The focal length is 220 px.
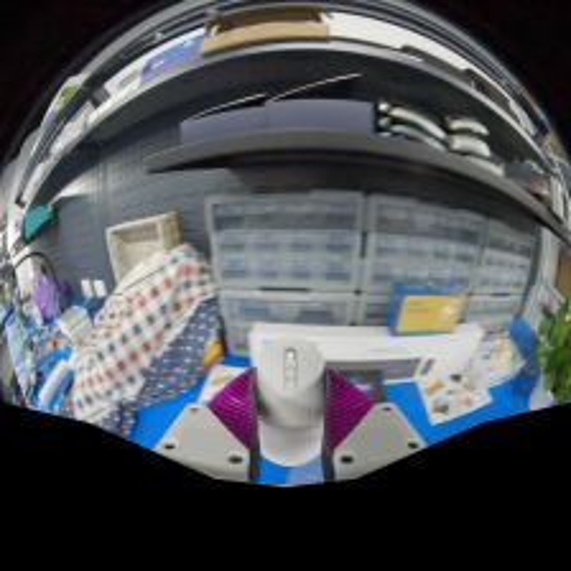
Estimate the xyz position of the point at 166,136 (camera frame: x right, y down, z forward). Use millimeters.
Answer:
(-341, -424, 459)

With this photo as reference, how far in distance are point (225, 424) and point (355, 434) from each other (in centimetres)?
5.7

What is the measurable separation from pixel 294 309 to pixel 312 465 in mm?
307

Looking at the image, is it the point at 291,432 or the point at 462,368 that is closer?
the point at 291,432

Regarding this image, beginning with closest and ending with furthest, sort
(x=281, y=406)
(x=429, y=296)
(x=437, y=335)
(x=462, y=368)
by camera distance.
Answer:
(x=281, y=406) → (x=429, y=296) → (x=437, y=335) → (x=462, y=368)

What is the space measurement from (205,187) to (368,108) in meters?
0.452

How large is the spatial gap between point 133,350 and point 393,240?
0.530 metres

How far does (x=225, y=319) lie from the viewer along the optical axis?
0.486 meters

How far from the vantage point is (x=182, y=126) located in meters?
0.261

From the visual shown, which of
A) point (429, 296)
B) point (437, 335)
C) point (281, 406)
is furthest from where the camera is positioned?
point (437, 335)

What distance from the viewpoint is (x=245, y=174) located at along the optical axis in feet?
1.644

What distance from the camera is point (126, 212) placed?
1.884ft

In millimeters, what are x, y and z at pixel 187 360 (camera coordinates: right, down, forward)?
(-203, 156, 410)

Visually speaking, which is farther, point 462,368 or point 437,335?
point 462,368

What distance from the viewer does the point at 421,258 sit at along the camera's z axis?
369 millimetres

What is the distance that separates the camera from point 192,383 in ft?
1.390

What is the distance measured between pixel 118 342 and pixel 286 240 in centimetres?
38.1

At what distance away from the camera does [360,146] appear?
185 millimetres

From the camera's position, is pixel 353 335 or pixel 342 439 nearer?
pixel 342 439

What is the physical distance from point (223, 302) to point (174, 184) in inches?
14.57

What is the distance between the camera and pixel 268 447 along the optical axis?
5.28 inches

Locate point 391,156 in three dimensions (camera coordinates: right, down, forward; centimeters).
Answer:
(12.2, -14.9, 20.7)

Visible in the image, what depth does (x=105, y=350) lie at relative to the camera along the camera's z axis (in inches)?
12.08
